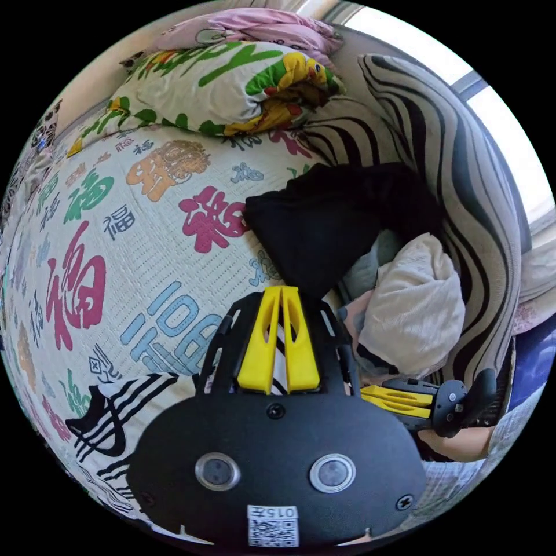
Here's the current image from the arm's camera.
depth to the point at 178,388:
15.3 centimetres.
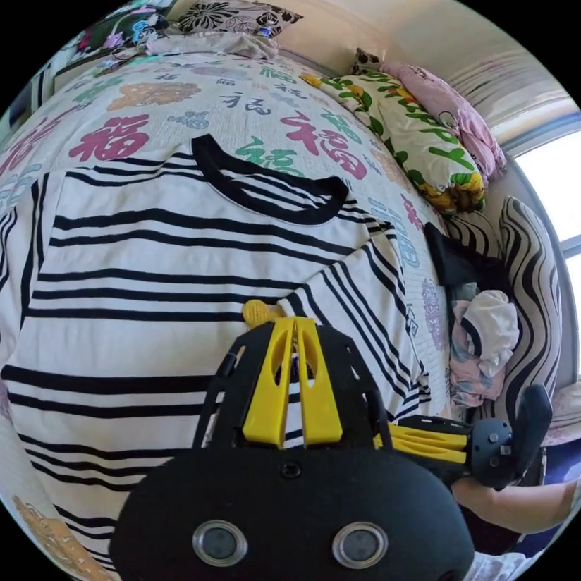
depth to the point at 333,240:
24.3 centimetres.
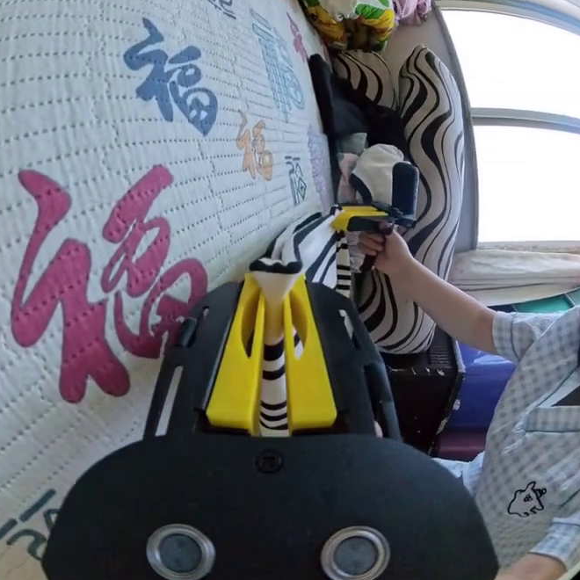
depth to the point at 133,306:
10.6 centimetres.
